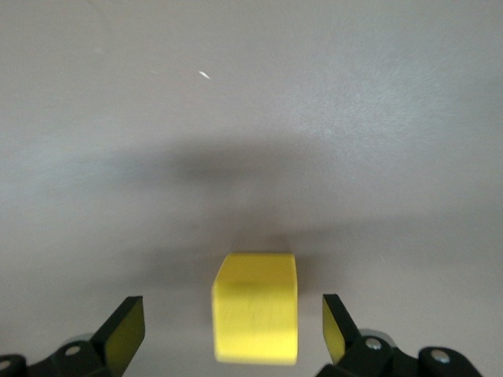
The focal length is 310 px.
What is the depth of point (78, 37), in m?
0.22
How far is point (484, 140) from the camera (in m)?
0.20
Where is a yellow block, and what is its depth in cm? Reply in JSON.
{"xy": [256, 307], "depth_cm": 17.6}
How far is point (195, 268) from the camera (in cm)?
23.6
